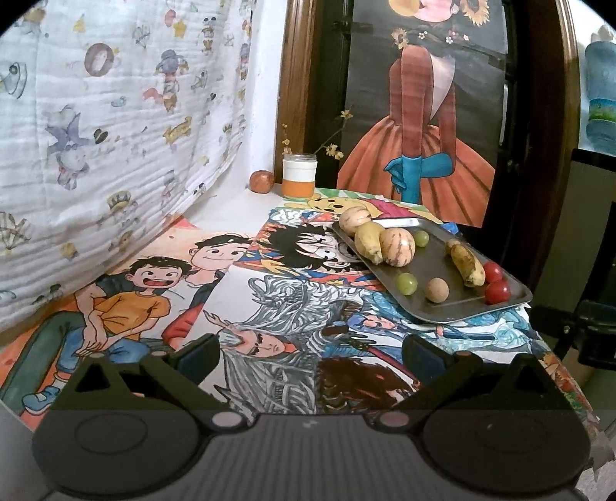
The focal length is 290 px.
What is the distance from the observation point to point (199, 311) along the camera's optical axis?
0.24 m

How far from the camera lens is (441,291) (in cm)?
28.4

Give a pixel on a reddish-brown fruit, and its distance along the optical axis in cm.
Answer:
[261, 182], 68.8 cm

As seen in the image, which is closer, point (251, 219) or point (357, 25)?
point (251, 219)

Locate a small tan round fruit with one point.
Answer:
[437,289]

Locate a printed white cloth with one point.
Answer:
(96, 135)

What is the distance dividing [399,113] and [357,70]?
0.677 feet

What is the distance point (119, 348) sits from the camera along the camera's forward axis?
180 mm

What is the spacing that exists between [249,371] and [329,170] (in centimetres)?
87.7

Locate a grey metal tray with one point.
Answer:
(435, 265)

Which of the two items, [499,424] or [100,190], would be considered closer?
[499,424]

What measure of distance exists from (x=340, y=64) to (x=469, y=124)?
0.50 metres

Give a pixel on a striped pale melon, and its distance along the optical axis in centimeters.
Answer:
(397, 246), 35.4 centimeters

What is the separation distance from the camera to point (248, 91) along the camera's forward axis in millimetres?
618

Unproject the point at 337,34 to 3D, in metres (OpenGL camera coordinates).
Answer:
(0.092, 0.792, -0.728)

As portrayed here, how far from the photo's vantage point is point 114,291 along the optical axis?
0.24 meters

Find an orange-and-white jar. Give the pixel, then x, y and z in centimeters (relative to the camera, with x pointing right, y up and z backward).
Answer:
[299,175], at (-2.6, 21.4, -64.9)

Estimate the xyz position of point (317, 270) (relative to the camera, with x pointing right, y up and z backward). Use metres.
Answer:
(0.008, -0.004, -0.345)

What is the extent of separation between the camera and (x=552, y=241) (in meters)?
0.68

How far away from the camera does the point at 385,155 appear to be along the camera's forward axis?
909mm

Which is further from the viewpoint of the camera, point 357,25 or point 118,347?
point 357,25

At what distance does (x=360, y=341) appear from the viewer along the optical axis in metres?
0.22

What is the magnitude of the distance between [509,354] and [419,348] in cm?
18.4
